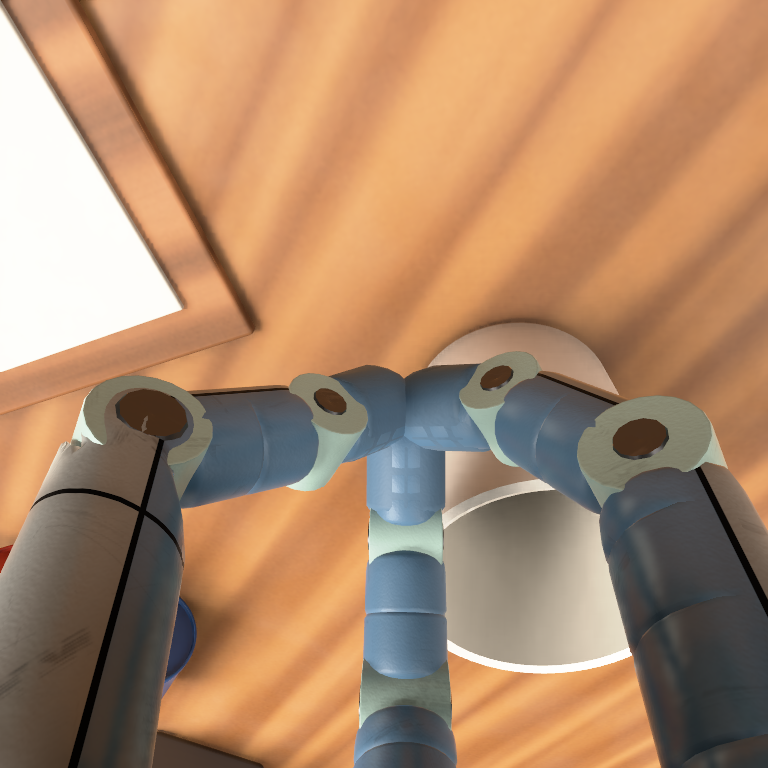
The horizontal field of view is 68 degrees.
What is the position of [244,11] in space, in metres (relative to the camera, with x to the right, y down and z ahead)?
(-0.043, -0.114, 0.174)

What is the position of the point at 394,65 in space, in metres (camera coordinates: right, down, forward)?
(0.003, -0.100, 0.180)

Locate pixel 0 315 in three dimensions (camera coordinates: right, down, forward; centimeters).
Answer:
(-15.3, -2.7, 22.8)

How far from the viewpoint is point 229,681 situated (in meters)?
0.380

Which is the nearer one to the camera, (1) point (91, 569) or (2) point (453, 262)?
(1) point (91, 569)

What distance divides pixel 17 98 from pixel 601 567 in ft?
0.829

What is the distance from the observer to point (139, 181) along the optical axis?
0.651 feet

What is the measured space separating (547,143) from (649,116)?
3.2 cm

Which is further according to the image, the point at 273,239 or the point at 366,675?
the point at 273,239

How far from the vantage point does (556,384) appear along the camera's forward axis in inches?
3.82

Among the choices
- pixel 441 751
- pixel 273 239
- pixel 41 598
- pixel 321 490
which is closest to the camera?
pixel 41 598

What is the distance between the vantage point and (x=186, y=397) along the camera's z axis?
0.086 m

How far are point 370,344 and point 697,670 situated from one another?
0.190 meters

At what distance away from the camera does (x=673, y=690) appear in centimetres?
5.4

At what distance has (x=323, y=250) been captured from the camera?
0.702 feet

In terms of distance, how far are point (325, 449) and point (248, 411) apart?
1.7 centimetres

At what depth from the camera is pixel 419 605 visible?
0.118 metres

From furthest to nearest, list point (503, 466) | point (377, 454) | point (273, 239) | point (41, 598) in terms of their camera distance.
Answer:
point (273, 239), point (503, 466), point (377, 454), point (41, 598)

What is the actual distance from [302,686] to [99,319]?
0.278 meters

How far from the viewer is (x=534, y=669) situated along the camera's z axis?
18.7cm

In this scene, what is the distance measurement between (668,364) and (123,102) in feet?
0.727

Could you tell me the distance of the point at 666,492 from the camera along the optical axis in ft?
0.224

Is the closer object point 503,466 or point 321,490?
point 503,466
